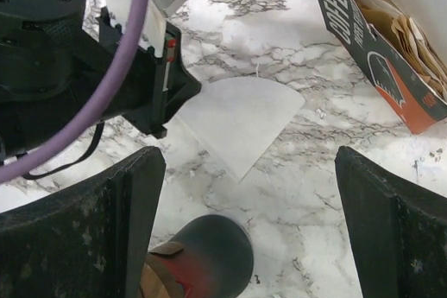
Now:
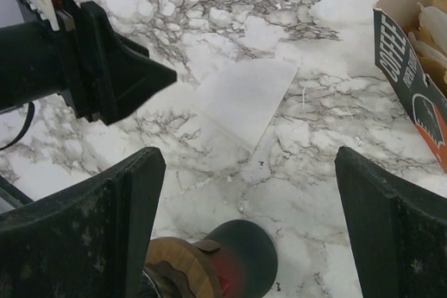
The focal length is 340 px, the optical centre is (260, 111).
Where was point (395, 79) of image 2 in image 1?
[348, 41]
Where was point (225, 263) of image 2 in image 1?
[189, 264]
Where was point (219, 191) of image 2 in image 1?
[183, 188]
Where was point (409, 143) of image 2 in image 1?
[372, 108]
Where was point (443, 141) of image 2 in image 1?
[403, 99]
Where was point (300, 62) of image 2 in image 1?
[250, 38]
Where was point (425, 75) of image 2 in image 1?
[369, 25]
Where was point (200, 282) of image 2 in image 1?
[156, 292]
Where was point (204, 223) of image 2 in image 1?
[172, 224]
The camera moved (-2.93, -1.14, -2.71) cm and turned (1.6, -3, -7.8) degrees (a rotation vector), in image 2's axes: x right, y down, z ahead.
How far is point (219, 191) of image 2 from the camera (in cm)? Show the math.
Same point in image 1: (183, 188)
Lens distortion: small
Corrected for the turn = (183, 188) rotated by (-1.6, 3, 7.8) degrees = (191, 187)
Parallax in x = 191 - 219 = -28 px
Pixels from centre = 191 - 260 = -69 px
Depth = (focal length × move right - pixels from centre × move ahead) / parallax = (340 × (-2.93) - (-69) × (-2.71)) / (-28) = (-996.2 - 186.99) / (-28) = -1183.19 / (-28) = 42.3 cm
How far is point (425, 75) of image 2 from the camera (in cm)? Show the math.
Same point in image 1: (369, 25)
Lens distortion: small
Corrected for the turn = (369, 25) rotated by (-1.6, 3, 7.8) degrees = (398, 50)
Parallax in x = 398 - 425 = -27 px
Pixels from centre = 398 - 260 = 138 px
Depth = (focal length × move right - pixels from centre × move ahead) / parallax = (340 × (-2.93) - 138 × (-2.71)) / (-27) = (-996.2 - (-373.98)) / (-27) = -622.22 / (-27) = 23.0 cm
